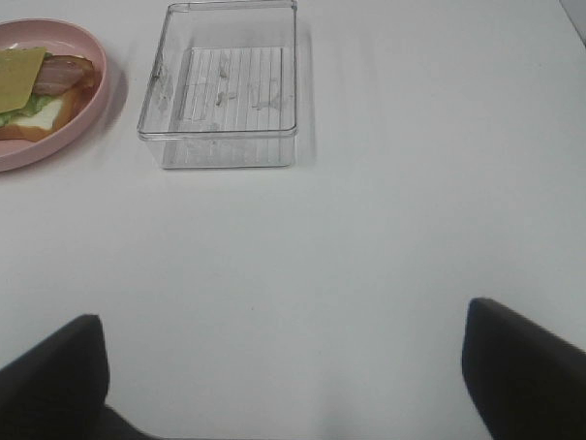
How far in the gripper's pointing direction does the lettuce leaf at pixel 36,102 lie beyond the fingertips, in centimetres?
36.1cm ahead.
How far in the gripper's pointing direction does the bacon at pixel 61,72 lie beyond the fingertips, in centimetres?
38.6cm ahead.
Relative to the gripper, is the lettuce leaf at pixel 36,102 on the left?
yep
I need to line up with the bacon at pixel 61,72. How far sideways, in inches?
Close to 7.7in to the left.
